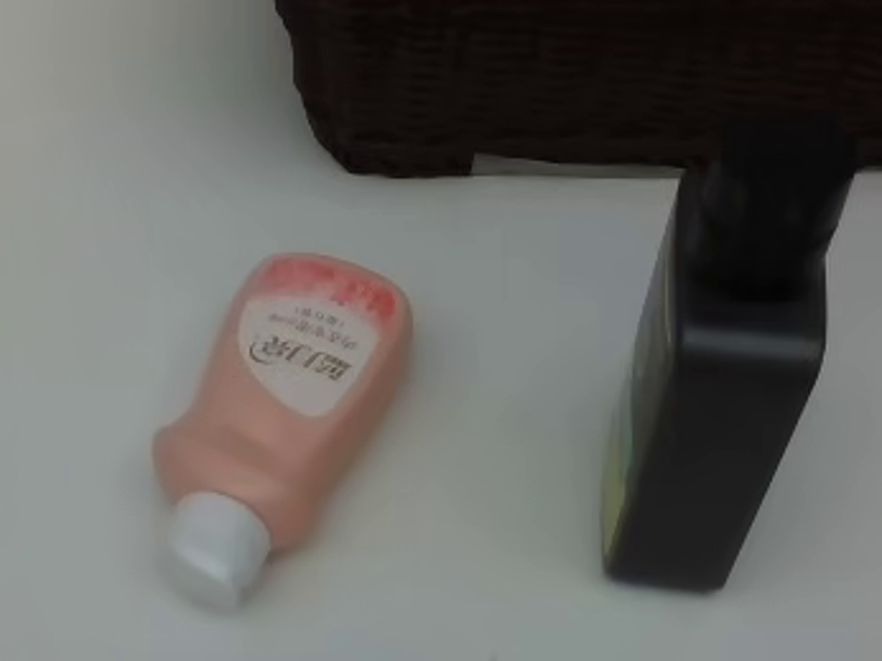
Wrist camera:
Query: Check this for me: is the pink tube wider than 10 cm?
Result: No.
Query: If the robot picked up the pink tube, would it need to carry it left or right to reach the pump bottle?
Result: right
